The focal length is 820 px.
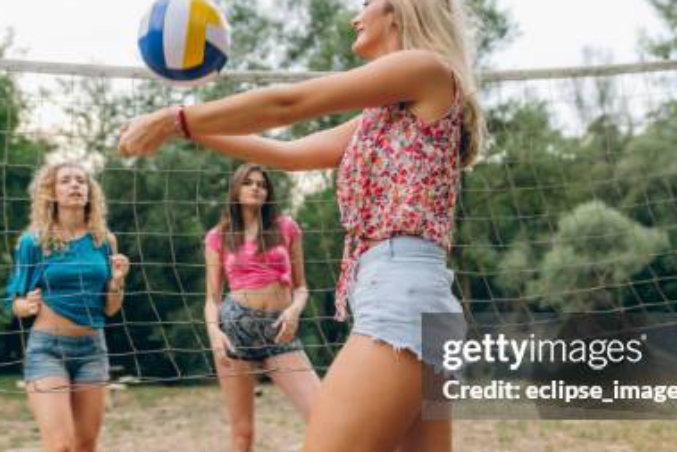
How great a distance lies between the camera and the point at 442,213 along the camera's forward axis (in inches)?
66.3

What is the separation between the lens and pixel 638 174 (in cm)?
969

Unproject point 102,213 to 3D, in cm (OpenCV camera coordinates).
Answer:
(-100, -5, 347)

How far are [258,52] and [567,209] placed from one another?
981 cm

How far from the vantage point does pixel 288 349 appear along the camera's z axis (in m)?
3.49

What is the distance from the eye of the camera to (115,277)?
341cm

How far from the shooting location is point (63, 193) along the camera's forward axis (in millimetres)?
3333

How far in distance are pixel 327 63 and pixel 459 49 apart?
14.7 metres

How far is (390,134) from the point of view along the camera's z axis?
1.68 meters

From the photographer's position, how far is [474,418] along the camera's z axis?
7.43 meters

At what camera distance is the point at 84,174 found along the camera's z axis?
11.2ft

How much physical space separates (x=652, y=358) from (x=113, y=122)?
245 inches

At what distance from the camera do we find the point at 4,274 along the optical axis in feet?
30.3

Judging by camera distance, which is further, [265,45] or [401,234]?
[265,45]

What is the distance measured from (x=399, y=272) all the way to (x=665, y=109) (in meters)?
7.95

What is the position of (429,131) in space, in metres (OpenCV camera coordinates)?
(0.18, -0.19, 1.67)

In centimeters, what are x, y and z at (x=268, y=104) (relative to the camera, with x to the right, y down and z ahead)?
(-13, -23, 159)

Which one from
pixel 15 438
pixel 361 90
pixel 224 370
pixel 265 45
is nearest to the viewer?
pixel 361 90

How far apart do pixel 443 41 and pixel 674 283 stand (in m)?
9.17

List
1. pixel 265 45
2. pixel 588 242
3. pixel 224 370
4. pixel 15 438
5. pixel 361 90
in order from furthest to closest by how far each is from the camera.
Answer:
pixel 265 45
pixel 588 242
pixel 15 438
pixel 224 370
pixel 361 90

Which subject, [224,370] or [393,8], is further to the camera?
[224,370]

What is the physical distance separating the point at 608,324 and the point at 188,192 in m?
5.33
